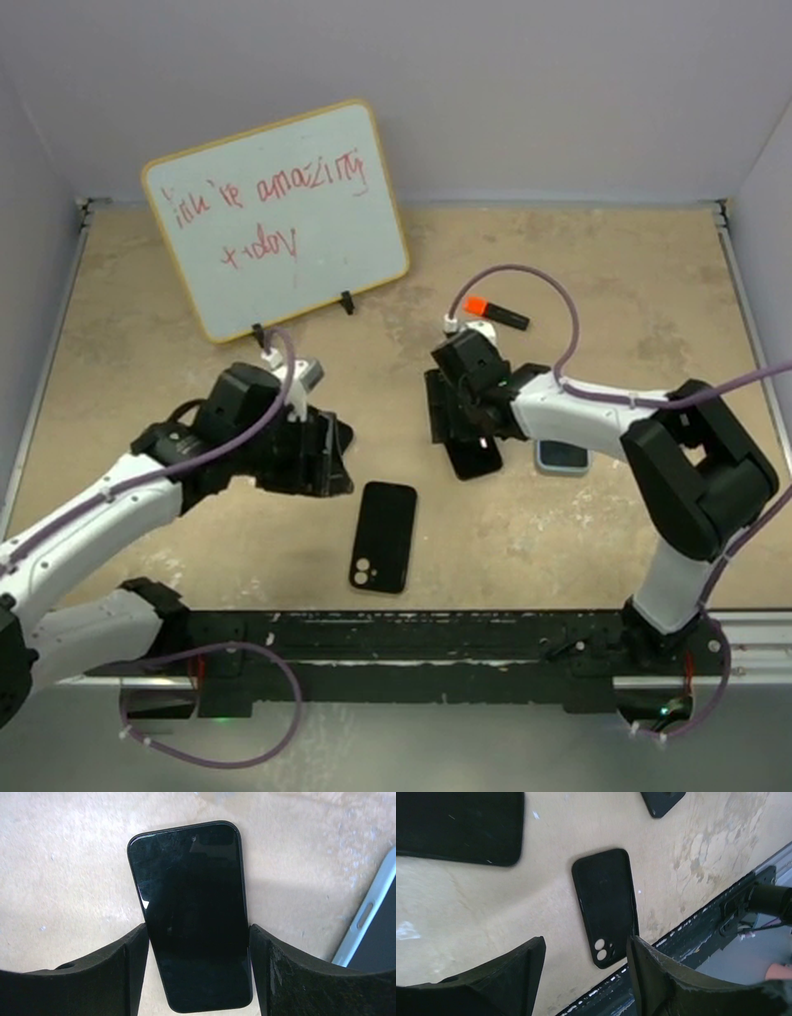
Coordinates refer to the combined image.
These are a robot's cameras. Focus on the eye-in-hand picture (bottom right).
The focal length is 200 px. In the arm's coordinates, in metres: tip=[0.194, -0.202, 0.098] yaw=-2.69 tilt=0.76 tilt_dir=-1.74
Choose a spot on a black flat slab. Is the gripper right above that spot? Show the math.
Black flat slab: at (456, 825)
Going straight down, the gripper lands at: (550, 911)
Offset right in the image ≈ -0.076 m
Offset up in the image ≈ 0.084 m
Image right, in the arm's axes = (cos(yaw), sin(yaw)) = (cos(-2.69), sin(-2.69)) = (-0.900, -0.436)
Image up, in the arm's axes = (-sin(yaw), cos(yaw)) = (0.436, -0.900)
Move = offset right × image right + offset up × image up = -0.076 × (-0.900, -0.436) + 0.084 × (0.436, -0.900) = (0.105, -0.042) m
Target = tip + move = (0.194, -0.202) + (0.105, -0.042) = (0.299, -0.244) m
Distance to move = √(0.105² + (-0.042)²) = 0.113 m
Lined up (within 0.02 m)? 0.113 ≥ 0.02, so no
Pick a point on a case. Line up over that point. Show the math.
Case: at (606, 900)
Going straight down, the gripper lands at: (550, 911)
Offset right in the image ≈ 0.072 m
Offset up in the image ≈ 0.006 m
Image right, in the arm's axes = (cos(yaw), sin(yaw)) = (cos(-2.69), sin(-2.69)) = (-0.900, -0.436)
Image up, in the arm's axes = (-sin(yaw), cos(yaw)) = (0.436, -0.900)
Move = offset right × image right + offset up × image up = 0.072 × (-0.900, -0.436) + 0.006 × (0.436, -0.900) = (-0.062, -0.037) m
Target = tip + move = (0.194, -0.202) + (-0.062, -0.037) = (0.132, -0.239) m
Distance to move = √((-0.062)² + (-0.037)²) = 0.072 m
Lined up before the move (within 0.02 m)? 0.072 ≥ 0.02, so no
